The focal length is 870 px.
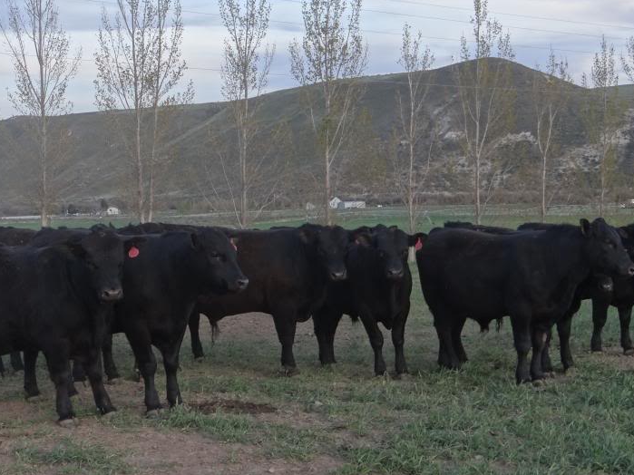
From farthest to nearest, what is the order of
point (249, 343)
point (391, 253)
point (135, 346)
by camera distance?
point (249, 343) → point (391, 253) → point (135, 346)

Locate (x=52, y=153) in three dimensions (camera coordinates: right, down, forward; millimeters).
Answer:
(-8454, -2676, 27525)

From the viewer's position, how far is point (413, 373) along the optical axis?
36.3ft

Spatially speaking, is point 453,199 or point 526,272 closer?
point 526,272

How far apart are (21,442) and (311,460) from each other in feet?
8.64

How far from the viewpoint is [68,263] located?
8.94 m

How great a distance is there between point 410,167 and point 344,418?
22.9 meters

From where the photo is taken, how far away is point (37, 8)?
27.1m

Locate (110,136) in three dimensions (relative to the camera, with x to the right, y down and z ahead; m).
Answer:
(-7.61, -3.72, 31.79)

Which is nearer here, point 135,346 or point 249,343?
point 135,346

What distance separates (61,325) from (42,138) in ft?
63.0

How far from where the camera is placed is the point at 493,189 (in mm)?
36571

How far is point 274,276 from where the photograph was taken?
11.7 m

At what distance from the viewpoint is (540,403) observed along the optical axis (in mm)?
8913

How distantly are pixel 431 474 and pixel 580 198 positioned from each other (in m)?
61.3

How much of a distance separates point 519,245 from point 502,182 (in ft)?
164

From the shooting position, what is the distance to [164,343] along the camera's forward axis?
9444 mm

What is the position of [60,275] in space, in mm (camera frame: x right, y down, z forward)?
(-2630, 386, 8866)

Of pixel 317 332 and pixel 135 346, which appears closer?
pixel 135 346

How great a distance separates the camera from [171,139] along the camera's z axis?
34786 mm

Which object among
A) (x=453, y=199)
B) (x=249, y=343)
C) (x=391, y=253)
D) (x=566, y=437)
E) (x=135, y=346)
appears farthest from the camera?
(x=453, y=199)

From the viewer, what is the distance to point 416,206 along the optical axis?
3512 cm

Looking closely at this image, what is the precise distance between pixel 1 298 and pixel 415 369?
532 centimetres
